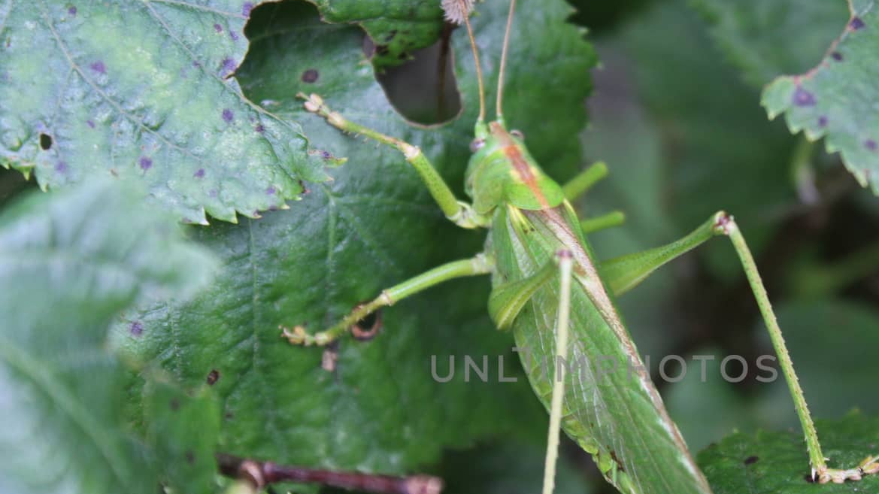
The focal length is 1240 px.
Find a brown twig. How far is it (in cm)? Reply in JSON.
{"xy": [334, 477], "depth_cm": 10.7}
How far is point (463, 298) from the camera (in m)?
0.153
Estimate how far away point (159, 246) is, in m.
0.093
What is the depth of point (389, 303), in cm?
14.0
